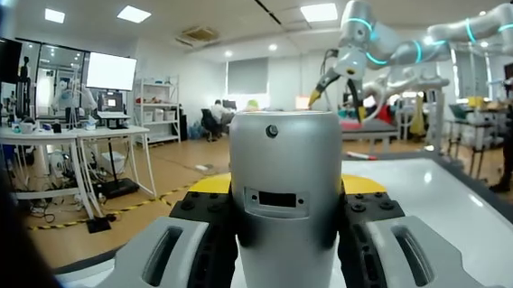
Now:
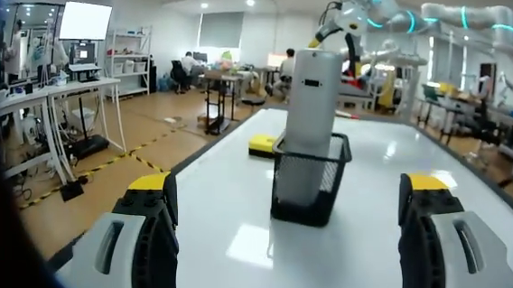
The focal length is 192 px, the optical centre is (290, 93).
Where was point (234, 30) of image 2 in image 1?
[260, 75]
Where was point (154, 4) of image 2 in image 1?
[179, 53]
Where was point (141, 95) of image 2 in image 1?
[172, 142]
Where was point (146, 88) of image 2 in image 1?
[177, 136]
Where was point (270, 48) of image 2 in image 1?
[297, 90]
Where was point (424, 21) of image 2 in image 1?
[431, 46]
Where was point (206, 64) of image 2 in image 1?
[235, 111]
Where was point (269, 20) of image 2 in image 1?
[293, 63]
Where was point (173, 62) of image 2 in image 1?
[203, 111]
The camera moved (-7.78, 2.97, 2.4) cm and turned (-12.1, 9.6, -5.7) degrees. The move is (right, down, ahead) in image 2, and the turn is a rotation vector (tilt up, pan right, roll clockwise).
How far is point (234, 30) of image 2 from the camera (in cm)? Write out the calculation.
Same point in image 1: (260, 75)
Lens distortion: small
With the camera's turn undone = (260, 75) rotated by (12.1, -9.6, 5.7) degrees = (228, 26)
Shift in x = 228 - 234 = -6 px, too small to triangulate
Estimated depth ≈ 485.4 cm
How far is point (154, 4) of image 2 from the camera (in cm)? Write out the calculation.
Same point in image 1: (179, 53)
Lens distortion: too large to triangulate
Estimated depth ≈ 367.2 cm
